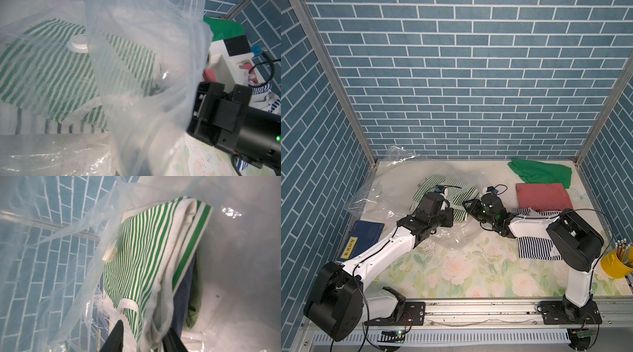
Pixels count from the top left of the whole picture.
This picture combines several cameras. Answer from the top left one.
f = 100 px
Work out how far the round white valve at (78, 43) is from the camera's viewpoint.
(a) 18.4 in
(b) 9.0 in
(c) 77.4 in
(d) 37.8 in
b

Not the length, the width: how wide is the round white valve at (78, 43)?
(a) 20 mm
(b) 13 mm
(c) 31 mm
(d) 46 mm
d

